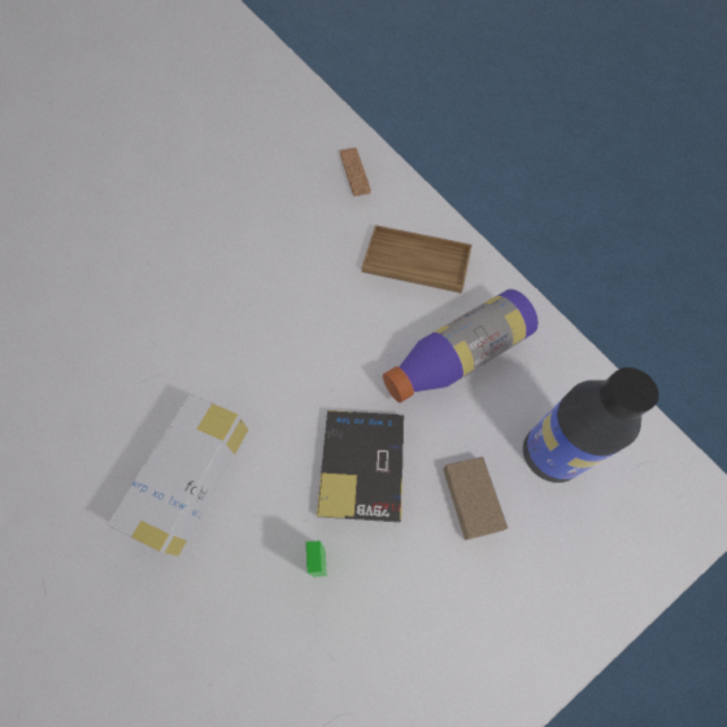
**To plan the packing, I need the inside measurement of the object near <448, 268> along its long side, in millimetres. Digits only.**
101

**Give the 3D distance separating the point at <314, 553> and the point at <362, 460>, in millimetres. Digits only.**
95

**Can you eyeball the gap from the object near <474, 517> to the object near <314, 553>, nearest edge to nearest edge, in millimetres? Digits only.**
110

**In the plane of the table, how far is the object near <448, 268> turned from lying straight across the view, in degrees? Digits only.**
14

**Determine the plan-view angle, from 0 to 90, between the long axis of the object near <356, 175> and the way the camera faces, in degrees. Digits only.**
15

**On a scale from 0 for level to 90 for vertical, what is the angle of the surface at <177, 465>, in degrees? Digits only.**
0

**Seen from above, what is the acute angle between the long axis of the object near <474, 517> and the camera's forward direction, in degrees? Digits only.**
14

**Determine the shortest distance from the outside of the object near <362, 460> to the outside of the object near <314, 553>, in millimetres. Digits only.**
24

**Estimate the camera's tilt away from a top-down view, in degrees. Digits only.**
27

